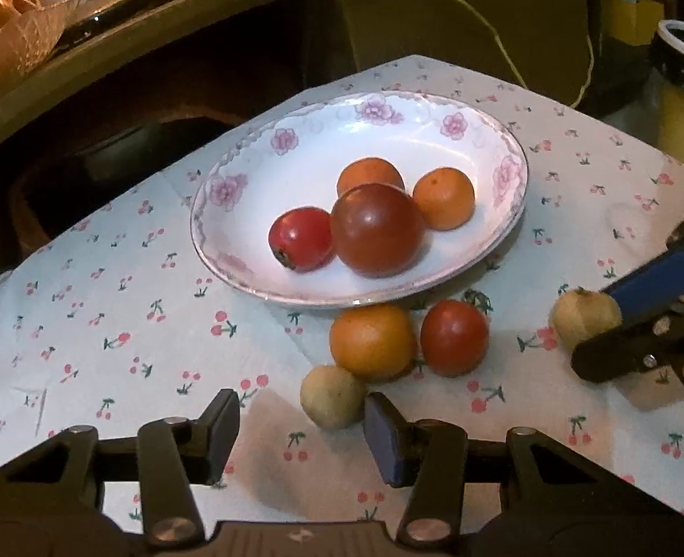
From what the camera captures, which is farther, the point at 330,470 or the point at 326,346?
the point at 326,346

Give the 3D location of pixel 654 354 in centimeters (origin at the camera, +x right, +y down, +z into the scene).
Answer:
(9.5, 2.1, 10.4)

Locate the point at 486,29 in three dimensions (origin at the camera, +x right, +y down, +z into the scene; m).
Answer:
(0.171, -0.283, 0.417)

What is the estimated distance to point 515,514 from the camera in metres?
0.06

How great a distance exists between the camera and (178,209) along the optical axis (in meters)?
0.29

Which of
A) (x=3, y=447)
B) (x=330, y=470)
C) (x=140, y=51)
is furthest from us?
(x=140, y=51)

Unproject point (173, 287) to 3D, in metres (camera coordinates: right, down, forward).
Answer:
(-0.097, 0.005, 0.236)

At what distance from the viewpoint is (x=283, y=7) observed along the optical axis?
40.6 centimetres

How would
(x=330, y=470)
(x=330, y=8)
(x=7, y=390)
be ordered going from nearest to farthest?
(x=330, y=470)
(x=7, y=390)
(x=330, y=8)

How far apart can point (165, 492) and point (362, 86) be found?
36.4 cm

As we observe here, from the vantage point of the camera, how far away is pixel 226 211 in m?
0.24

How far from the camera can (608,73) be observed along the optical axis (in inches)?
26.42

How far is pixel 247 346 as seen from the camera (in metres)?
0.20

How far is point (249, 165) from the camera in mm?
264

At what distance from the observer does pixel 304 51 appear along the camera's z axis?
0.43m

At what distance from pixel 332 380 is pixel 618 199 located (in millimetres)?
193

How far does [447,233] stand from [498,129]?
0.232ft

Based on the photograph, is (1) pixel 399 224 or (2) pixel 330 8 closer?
(1) pixel 399 224

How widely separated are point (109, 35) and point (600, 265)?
34.6 centimetres

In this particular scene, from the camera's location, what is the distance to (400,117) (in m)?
0.27

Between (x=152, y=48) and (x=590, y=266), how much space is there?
1.078 ft

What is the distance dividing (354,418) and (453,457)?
3.01 inches

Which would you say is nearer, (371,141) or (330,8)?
(371,141)
